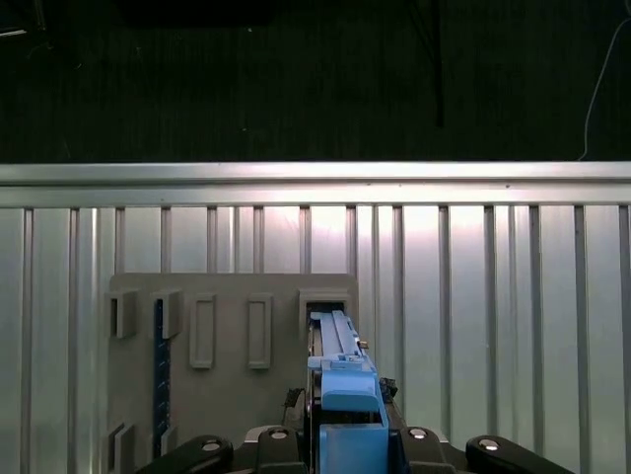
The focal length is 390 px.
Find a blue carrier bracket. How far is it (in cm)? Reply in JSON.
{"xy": [351, 448], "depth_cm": 12.0}
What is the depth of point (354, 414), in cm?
12.6
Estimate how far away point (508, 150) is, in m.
1.156
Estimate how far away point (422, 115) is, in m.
1.156
